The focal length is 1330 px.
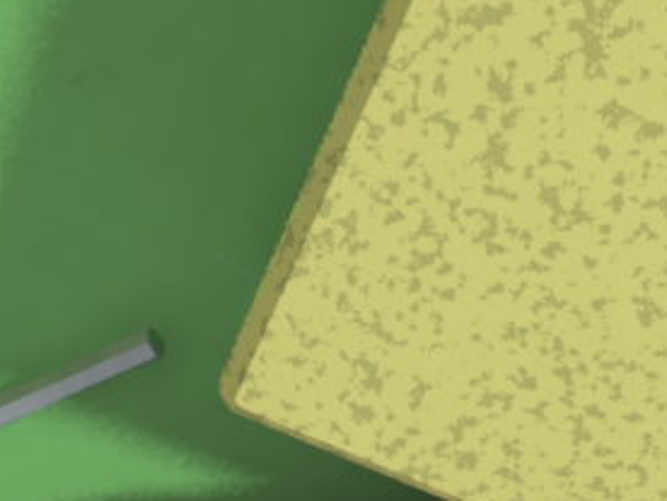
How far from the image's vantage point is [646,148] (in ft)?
0.37

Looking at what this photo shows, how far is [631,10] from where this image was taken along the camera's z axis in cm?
10.8

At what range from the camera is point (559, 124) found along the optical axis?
0.11 metres

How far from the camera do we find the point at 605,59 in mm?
110

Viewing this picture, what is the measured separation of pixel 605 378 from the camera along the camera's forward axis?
0.12 metres

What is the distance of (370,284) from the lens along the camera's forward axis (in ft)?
0.40

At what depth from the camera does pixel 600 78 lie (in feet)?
0.36
